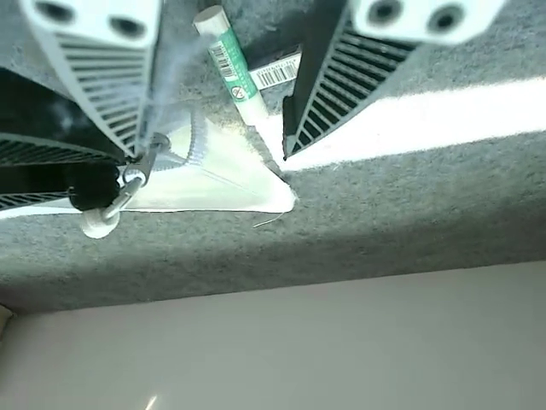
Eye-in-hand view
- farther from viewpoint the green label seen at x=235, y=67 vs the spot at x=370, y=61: green label seen at x=235, y=67
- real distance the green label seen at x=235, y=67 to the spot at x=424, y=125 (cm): 15.2
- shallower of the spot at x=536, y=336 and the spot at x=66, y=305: spot at x=536, y=336
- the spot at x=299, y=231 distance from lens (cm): 41.7
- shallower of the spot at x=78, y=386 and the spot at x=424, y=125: spot at x=424, y=125
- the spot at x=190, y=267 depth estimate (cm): 48.6
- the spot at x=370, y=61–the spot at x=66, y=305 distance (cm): 62.5
